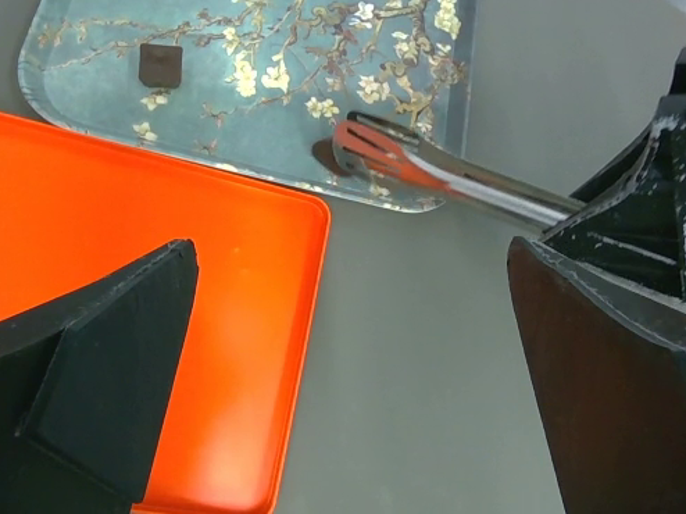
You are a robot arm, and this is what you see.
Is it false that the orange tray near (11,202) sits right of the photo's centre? yes
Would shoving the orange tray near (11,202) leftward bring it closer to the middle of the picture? no
